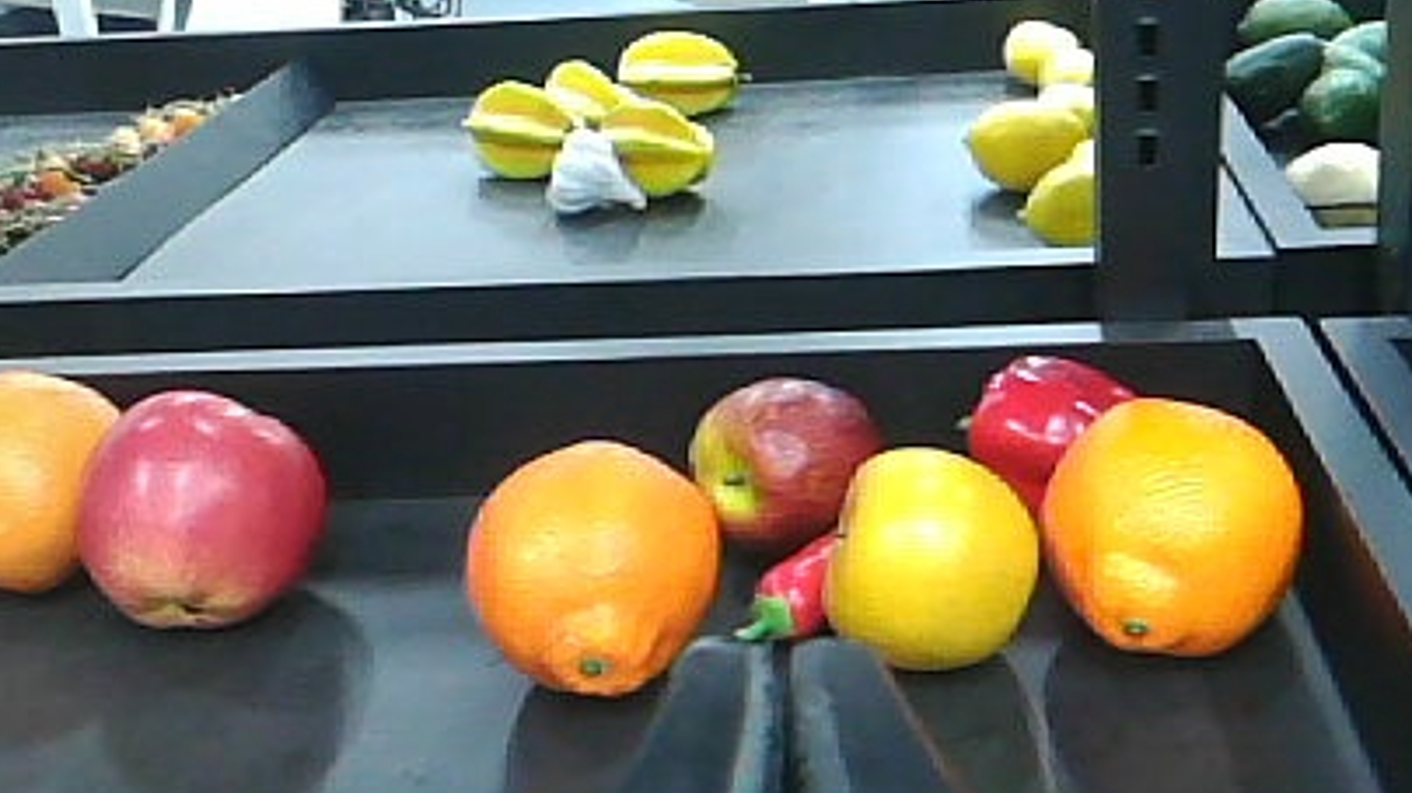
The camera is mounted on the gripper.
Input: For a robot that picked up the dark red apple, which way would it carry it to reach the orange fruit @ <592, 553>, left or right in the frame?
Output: right
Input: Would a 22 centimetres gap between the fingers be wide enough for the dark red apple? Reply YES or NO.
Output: YES
